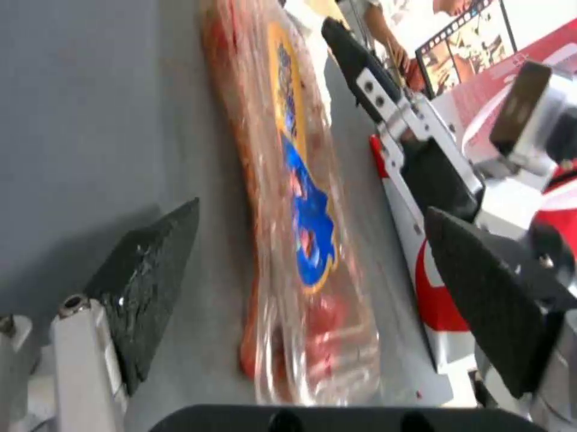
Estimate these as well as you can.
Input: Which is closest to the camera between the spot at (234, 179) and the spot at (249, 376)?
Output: The spot at (249, 376).
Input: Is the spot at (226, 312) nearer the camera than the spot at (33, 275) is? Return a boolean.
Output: False
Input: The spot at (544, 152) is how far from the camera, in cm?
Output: 16.2cm.
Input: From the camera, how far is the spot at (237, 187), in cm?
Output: 17.9cm.
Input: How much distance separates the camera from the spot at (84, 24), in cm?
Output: 12.7cm.
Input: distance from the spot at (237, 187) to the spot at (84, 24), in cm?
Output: 9.3cm.
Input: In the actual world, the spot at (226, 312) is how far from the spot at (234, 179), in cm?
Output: 6.3cm.
